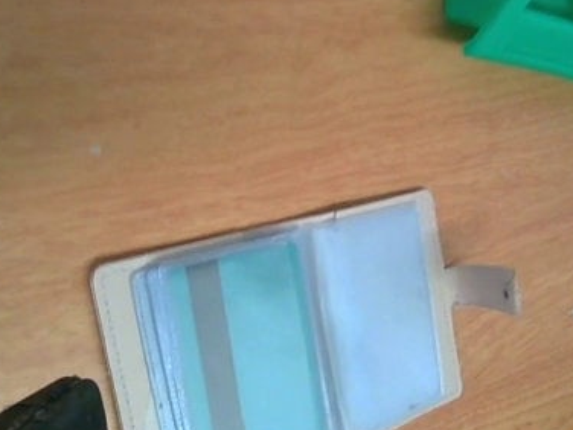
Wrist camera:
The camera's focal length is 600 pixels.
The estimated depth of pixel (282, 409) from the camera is 23.7 cm.
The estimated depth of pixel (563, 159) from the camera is 33.9 cm.
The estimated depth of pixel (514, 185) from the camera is 31.7 cm.
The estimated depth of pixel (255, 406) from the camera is 23.2 cm.
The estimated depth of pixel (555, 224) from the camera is 33.5 cm.
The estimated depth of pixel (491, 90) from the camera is 30.8 cm.
